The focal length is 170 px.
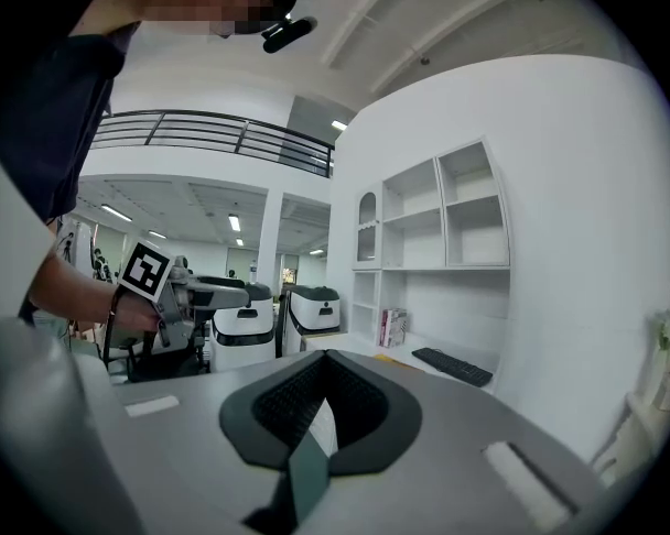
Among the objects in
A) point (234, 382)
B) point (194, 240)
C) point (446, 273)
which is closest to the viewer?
point (234, 382)

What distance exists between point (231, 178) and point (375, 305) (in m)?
2.321

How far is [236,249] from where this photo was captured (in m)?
4.833

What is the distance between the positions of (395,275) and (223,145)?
293.1 cm

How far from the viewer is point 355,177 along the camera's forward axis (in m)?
1.901

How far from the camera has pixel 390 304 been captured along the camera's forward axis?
108.2 cm

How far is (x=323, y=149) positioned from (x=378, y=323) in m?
3.070

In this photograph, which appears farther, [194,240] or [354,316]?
[194,240]

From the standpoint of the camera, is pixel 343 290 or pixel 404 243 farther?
pixel 343 290

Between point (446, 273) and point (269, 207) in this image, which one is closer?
point (446, 273)

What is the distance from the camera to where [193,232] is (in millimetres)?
4147

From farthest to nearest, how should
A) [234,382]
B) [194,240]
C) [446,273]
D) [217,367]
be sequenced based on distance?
[194,240] → [217,367] → [446,273] → [234,382]

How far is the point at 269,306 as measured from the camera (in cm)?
138.0

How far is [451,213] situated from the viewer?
75.2 cm

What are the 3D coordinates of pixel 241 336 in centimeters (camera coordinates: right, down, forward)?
(-76.2, 56.2, 119.5)

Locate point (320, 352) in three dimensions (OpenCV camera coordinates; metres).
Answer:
(-0.009, 0.055, 0.100)

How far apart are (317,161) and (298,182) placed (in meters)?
0.764

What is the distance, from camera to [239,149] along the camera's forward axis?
200.1 centimetres

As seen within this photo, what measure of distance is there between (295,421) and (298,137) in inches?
133.80

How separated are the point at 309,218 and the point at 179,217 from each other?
3291 millimetres

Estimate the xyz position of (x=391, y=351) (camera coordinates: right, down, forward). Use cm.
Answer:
(34.6, 50.9, 91.8)

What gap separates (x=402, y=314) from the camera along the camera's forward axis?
104.1 cm

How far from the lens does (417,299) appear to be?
3.598 ft
